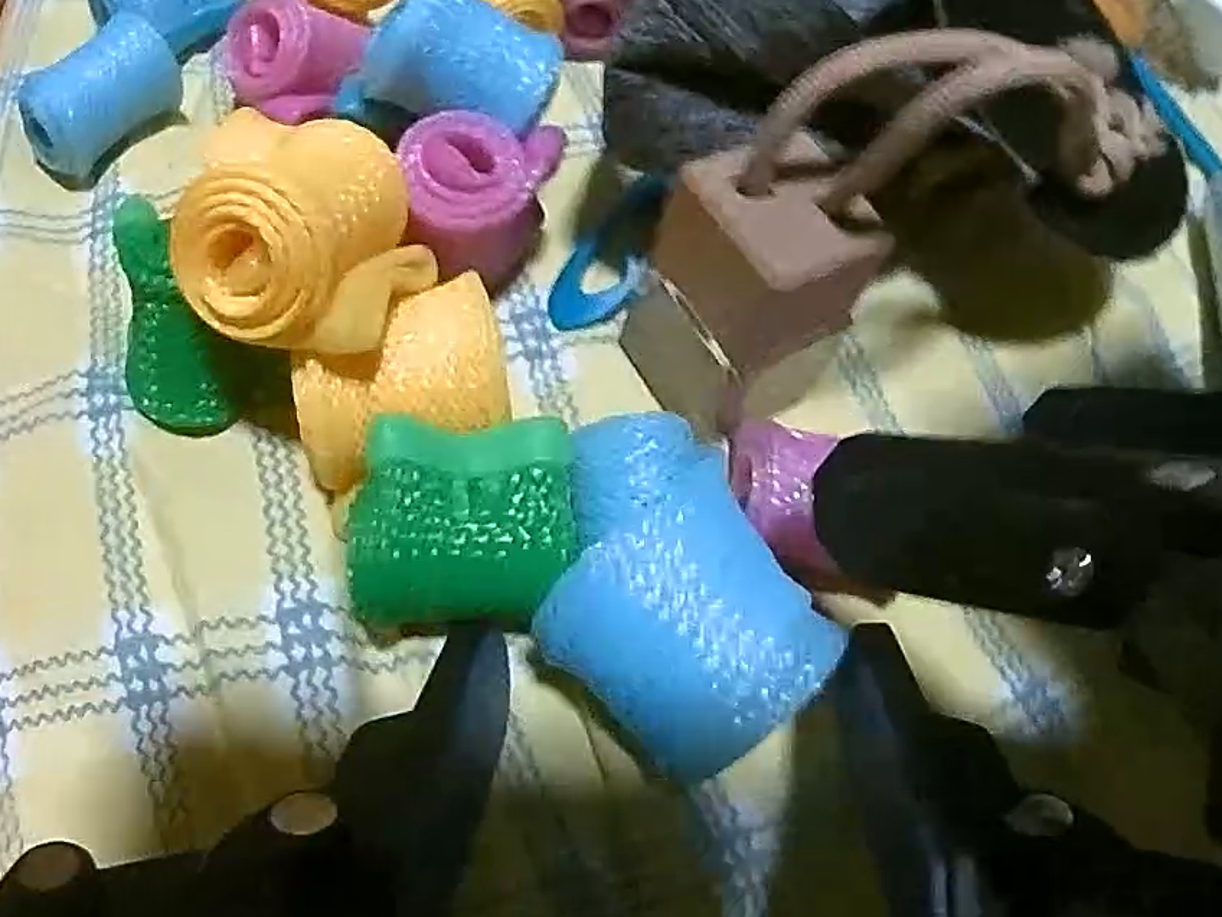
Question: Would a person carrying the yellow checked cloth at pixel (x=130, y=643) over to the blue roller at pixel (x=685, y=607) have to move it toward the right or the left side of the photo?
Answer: right

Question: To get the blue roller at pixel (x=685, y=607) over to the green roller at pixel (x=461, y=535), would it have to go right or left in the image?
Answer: left

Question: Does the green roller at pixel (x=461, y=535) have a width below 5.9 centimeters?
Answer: Yes

